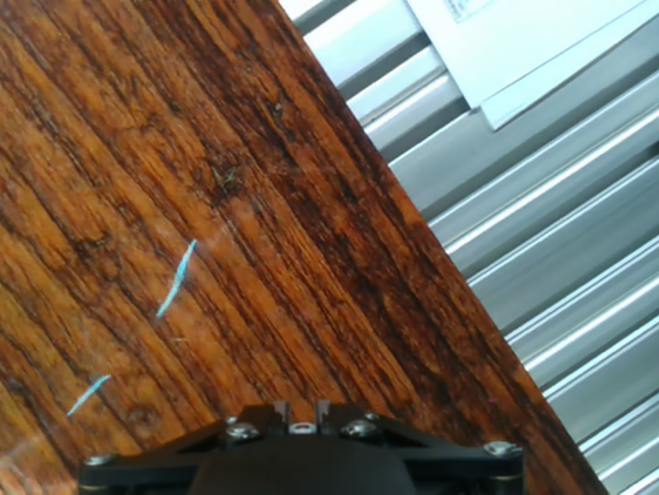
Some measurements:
distance from the spot at pixel (162, 472) to the spot at pixel (81, 124) (centimeters): 24.2
sensor-to-spot at pixel (81, 124) distance (centimeters): 31.4
the spot at pixel (258, 281) depth (from camera) (centimeters): 33.0
range to the spot at pixel (73, 330) (centimeters): 32.4
the spot at pixel (162, 472)/the spot at pixel (600, 428) closer to camera: spot at pixel (162, 472)
Distance (the spot at pixel (600, 428), the spot at pixel (73, 330)) (centimeters): 29.4
